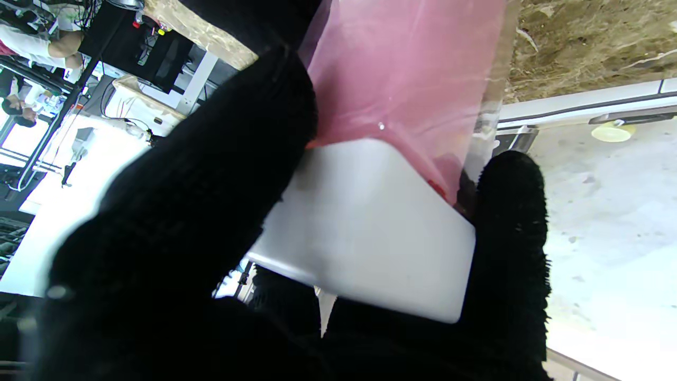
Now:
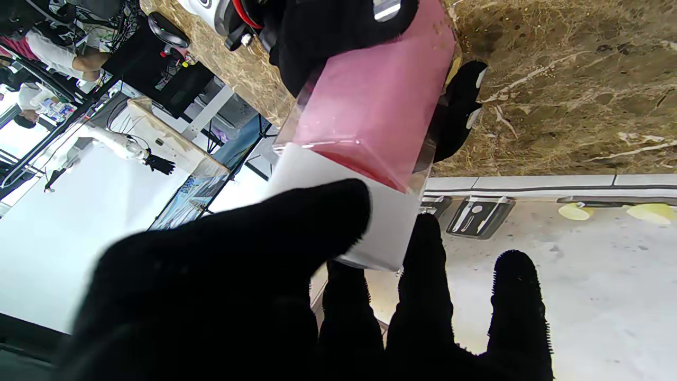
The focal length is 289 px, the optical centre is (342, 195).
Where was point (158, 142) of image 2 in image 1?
[157, 121]
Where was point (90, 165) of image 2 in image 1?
[98, 155]
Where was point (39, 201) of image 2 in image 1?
[61, 196]
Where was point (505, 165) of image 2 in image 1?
[524, 88]
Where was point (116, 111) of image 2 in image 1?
[107, 96]
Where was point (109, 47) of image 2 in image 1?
[81, 27]
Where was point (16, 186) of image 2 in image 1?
[32, 187]
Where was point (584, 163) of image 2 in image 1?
[622, 70]
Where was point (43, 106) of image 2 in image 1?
[38, 103]
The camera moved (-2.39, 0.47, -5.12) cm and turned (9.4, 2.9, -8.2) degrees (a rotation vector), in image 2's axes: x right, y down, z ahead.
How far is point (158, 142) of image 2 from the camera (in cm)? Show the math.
Match in image 1: (157, 121)
Lens distortion: small
With the camera's turn undone = (157, 121) rotated by (-9.4, -2.9, 8.2) degrees = (152, 142)
Parallax in x = 152 - 158 = -6 px, too small to triangulate
Depth ≈ 218.1 cm
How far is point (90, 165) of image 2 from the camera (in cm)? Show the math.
Match in image 1: (98, 155)
Lens distortion: small
With the camera's turn undone = (98, 155) rotated by (-9.4, -2.9, 8.2) degrees = (82, 166)
Parallax in x = 82 - 90 = -8 px, too small to triangulate
Depth ≈ 269.2 cm
